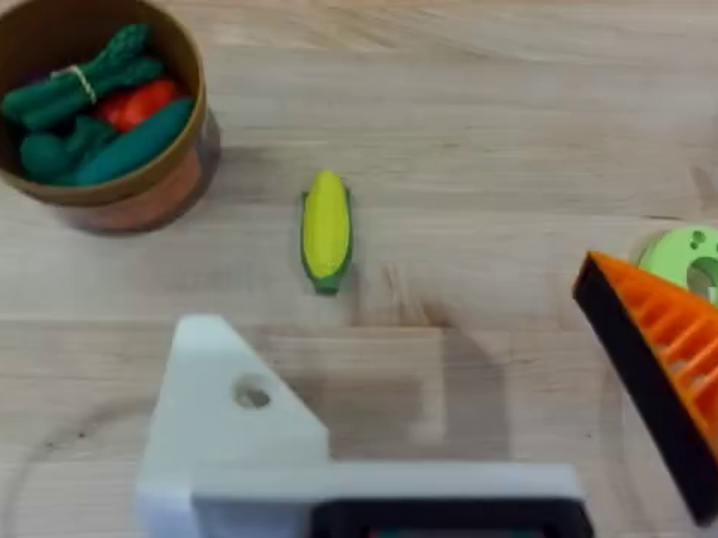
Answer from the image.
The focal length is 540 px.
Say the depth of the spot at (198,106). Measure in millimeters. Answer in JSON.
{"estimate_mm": 330}
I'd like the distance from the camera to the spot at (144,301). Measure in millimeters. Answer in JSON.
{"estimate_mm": 388}
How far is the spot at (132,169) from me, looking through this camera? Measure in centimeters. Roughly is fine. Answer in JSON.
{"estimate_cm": 33}
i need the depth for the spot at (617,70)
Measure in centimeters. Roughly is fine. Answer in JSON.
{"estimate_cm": 53}
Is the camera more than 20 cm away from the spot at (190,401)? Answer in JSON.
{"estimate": false}
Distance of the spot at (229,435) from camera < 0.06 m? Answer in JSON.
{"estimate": false}
